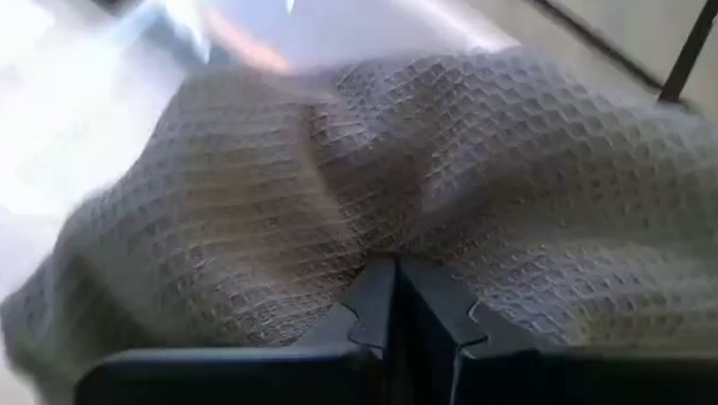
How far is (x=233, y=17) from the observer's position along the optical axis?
0.28m

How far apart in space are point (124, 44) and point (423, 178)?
249 mm

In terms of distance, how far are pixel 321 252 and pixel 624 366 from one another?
0.257 feet

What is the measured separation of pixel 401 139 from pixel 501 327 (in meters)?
0.06

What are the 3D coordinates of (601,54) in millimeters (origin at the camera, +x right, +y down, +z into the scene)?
(956, -586, 1508)

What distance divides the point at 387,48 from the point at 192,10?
0.472 ft

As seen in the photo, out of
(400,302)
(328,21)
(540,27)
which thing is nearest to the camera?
(400,302)

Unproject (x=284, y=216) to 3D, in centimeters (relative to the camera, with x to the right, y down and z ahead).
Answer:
(-2.0, 0.4, 10.6)

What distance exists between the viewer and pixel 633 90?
4.905ft

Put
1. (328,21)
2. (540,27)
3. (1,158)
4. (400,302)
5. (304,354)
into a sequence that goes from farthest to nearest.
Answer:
(540,27) > (328,21) > (1,158) > (400,302) > (304,354)

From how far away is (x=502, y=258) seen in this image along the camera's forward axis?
0.328 ft

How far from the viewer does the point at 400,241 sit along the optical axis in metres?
0.11

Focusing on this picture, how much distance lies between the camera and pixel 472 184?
0.332ft

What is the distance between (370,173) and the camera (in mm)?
108

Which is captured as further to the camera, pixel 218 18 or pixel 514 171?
pixel 218 18

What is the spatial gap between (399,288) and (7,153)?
26.1cm

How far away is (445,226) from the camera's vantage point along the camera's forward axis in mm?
103

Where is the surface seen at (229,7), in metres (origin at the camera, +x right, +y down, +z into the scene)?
(-0.097, -0.146, 0.289)

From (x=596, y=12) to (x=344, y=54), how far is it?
1722mm

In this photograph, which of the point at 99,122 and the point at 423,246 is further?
the point at 99,122

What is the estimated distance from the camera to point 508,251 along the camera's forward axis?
0.10m

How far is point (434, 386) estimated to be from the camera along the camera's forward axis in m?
0.07

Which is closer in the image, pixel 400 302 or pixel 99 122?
pixel 400 302
